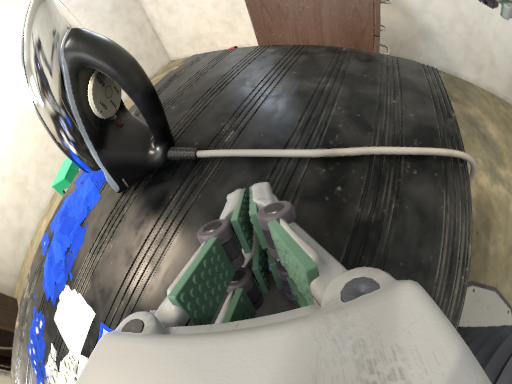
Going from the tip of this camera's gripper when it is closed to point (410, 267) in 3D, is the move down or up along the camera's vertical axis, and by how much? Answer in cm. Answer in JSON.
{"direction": "down", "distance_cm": 3.0}

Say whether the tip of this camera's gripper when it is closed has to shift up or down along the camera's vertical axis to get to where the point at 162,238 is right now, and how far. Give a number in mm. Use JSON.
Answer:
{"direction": "down", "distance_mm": 20}

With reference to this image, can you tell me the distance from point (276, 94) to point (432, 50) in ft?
6.49

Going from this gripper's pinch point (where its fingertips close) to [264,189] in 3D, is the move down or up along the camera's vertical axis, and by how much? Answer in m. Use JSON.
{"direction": "up", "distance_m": 0.026}

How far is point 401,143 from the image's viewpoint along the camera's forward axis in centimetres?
16.7

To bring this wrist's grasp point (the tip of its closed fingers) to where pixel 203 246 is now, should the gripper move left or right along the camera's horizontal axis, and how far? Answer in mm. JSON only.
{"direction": "left", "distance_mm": 23}

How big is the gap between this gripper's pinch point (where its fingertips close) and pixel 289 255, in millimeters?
68

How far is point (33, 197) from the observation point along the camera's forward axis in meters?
1.39

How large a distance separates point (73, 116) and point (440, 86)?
46.5 centimetres

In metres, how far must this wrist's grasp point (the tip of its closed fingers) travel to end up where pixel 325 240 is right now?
0.05

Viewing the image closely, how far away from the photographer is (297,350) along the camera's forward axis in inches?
0.99

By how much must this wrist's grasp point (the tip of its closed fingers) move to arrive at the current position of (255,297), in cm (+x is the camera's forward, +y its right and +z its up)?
(-3.1, -0.3, -3.0)

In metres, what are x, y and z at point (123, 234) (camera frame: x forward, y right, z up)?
(0.196, -0.150, -0.048)

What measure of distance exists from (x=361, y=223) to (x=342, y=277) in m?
0.12

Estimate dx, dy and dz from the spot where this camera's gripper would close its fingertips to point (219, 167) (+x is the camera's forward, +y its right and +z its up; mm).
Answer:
(80, -40, 49)

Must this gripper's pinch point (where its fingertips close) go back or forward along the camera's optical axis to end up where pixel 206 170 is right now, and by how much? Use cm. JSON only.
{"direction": "forward", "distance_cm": 8.4}

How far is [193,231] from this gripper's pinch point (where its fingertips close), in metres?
0.08

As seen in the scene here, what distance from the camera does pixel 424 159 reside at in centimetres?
15.0

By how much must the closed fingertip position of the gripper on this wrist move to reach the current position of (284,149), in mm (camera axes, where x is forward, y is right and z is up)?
(61, 24, 64)

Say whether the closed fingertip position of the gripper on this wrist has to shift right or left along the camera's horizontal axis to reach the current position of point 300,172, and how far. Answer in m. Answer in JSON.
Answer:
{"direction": "right", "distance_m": 0.037}
